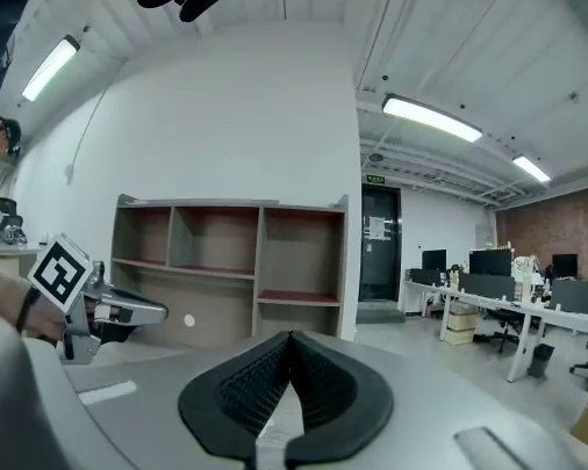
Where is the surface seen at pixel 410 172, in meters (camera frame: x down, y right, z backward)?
(-1.272, 2.302, -3.021)

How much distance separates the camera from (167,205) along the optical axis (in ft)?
1.692

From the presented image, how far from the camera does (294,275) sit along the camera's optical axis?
601mm

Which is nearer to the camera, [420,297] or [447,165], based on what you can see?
[447,165]

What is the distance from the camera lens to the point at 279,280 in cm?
59.9

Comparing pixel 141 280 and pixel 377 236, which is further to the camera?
pixel 377 236

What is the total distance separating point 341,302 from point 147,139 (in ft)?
3.750

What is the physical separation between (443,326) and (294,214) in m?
2.809

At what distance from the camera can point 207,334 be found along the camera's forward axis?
565 millimetres

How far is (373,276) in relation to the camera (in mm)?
3153

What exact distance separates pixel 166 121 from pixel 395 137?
2.674 metres

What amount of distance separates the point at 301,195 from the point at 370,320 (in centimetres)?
291.5

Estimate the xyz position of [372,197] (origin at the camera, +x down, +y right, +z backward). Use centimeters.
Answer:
(-76.6, 158.2, -335.3)

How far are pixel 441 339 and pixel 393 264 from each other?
1.639 metres

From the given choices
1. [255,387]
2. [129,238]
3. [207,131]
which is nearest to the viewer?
[255,387]

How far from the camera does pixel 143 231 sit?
61.9 cm

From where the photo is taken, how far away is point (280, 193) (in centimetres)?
64.3

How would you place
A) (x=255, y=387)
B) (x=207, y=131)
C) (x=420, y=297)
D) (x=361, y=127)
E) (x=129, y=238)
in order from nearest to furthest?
(x=255, y=387) < (x=129, y=238) < (x=207, y=131) < (x=361, y=127) < (x=420, y=297)

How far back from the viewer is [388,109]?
1.273 metres

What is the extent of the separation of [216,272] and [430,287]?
9.925 ft

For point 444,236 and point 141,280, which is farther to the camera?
point 444,236

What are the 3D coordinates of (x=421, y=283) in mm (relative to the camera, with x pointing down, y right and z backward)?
(801, 2169, -2521)

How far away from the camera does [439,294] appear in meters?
2.839
